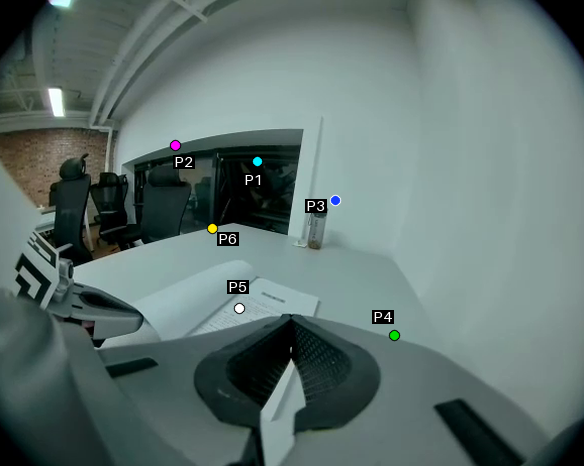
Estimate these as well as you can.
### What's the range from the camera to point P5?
~10.8 in.

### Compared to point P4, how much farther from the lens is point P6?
~23.5 in.

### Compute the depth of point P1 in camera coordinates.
~47.8 in.

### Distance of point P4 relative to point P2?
~75.4 in.

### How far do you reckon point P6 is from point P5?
~27.3 in.

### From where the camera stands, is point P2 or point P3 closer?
Point P3.

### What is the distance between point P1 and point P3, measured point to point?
~31.3 in.

